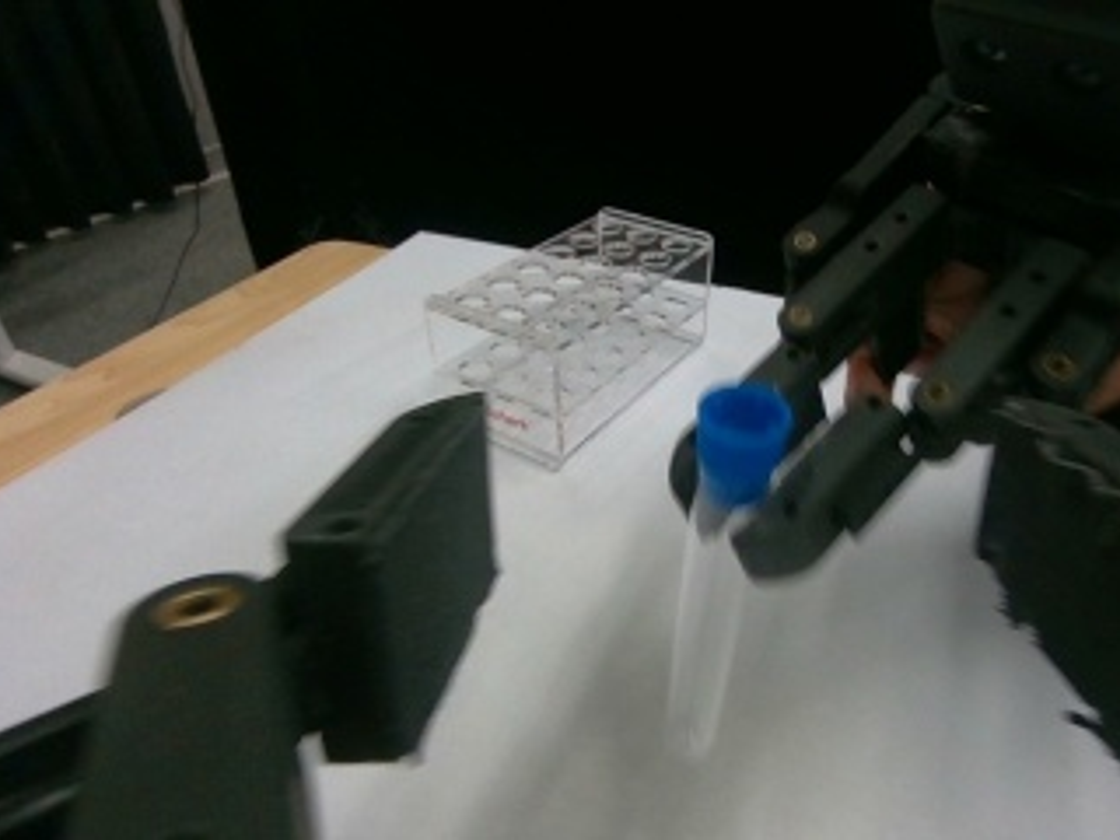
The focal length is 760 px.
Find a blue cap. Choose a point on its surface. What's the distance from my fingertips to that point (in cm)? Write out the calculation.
Where the fingertips would meet: pixel (732, 471), depth ≈ 11.4 cm
Blue cap: pixel (743, 432), depth ≈ 14.1 cm
Ahead = object depth − fingertip depth = 14.1 − 11.4 = 2.7 cm
Right of the fingertips ≈ 0.4 cm
Down from the fingertips ≈ -0.5 cm
Distance = √(ahead² + right² + down²) = √(2.7² + 0.4² + (-0.5)²) = 2.8 cm
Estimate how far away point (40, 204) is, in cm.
195.6
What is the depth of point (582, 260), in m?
0.419
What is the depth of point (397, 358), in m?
0.459
